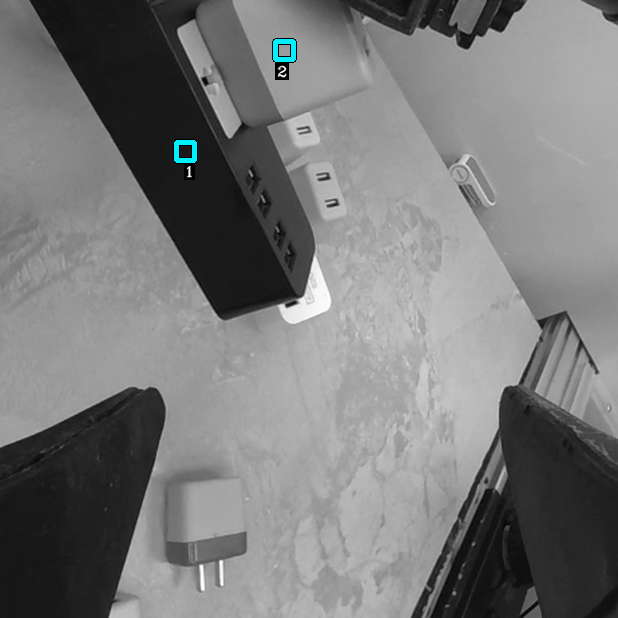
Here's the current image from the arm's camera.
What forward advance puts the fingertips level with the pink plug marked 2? 0.092 metres
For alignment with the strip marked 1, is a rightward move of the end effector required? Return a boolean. false
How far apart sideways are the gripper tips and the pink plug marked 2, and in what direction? left by 0.014 metres
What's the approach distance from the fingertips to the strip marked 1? 0.069 metres
